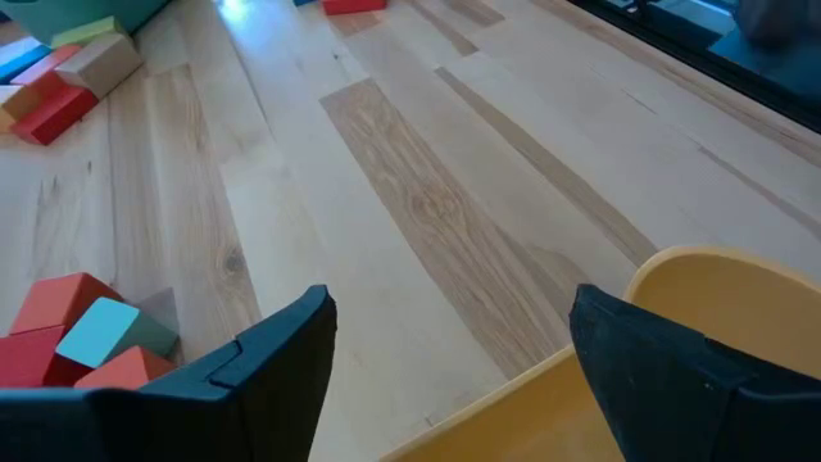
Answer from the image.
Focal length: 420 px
Tool tip up/down in camera frame to the blue block at [116, 327]: Down
sideways alignment to the blue block at [116, 327]: 5.9in left
fingertip plane to the blue block at [116, 327]: 2.7in
